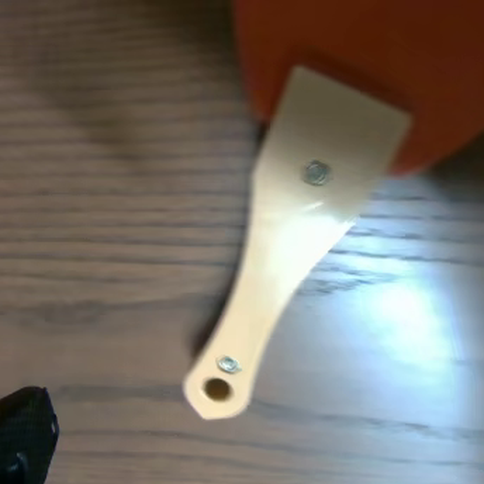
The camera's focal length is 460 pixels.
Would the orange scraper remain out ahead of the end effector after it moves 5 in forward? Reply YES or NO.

NO

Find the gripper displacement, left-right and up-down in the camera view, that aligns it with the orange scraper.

Right: 1.2 in, up: 2.4 in

